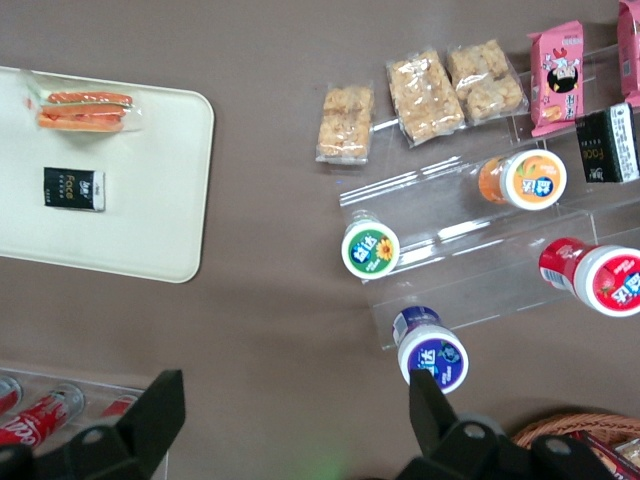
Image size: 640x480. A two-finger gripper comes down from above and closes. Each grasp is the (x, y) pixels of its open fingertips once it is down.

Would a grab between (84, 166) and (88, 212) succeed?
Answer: Yes

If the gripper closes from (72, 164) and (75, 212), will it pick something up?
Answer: Yes

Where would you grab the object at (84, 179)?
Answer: [[79, 161], [79, 214]]

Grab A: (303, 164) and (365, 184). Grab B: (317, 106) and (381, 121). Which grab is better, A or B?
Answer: B

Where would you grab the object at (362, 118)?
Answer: [[314, 120], [381, 128]]

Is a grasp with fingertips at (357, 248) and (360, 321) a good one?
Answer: No

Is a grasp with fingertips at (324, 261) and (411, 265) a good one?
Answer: Yes

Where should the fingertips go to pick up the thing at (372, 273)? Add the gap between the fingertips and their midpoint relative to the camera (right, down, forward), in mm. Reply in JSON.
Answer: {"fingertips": [[335, 261], [403, 231]], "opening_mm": 75, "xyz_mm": [45, 6, 394]}

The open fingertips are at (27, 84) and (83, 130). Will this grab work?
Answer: No

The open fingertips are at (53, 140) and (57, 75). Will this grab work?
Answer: Yes

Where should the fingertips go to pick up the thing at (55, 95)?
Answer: [[48, 71], [55, 141]]

